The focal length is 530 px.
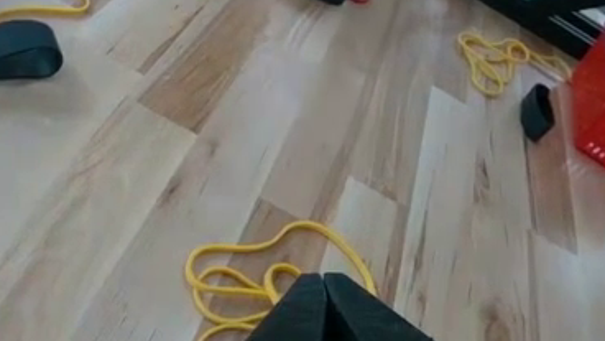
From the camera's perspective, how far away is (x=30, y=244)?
0.701 feet

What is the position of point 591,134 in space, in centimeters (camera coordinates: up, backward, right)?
(2.9, -45.7, 24.0)

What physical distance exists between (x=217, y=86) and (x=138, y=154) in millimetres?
77

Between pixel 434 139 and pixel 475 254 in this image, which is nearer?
pixel 475 254

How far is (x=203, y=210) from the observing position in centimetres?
26.2

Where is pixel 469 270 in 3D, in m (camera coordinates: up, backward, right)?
(-0.060, -0.317, 0.099)

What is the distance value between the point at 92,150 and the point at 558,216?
323 millimetres

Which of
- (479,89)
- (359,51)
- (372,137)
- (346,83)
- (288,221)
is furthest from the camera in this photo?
(479,89)

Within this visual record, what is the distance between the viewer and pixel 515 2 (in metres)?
0.579

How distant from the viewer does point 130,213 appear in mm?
243

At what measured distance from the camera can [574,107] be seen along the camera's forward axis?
0.506 m

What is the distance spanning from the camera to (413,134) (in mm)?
380

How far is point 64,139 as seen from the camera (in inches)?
9.96

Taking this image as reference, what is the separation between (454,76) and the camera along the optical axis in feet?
1.500

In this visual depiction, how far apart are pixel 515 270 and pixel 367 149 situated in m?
0.120

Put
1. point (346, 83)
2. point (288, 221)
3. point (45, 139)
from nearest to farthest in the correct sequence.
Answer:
1. point (45, 139)
2. point (288, 221)
3. point (346, 83)

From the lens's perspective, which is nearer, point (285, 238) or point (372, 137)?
point (285, 238)

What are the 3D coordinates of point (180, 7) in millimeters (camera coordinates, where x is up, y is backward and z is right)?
(107, -356, -81)

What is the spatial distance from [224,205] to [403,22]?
0.931ft

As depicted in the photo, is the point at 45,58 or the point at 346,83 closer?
the point at 45,58

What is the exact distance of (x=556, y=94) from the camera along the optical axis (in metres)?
0.520

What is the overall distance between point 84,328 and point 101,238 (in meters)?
0.042

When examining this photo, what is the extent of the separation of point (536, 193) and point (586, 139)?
3.91 inches
